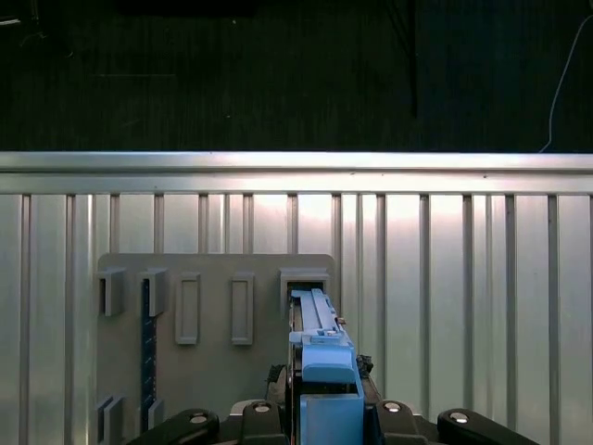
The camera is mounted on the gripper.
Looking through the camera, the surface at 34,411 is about 12.6 in away.
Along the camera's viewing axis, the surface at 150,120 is 44.9 in out.
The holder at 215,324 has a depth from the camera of 12.4 in.
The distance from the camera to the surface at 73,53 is 44.8 in.
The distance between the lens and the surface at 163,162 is 12.8 in.
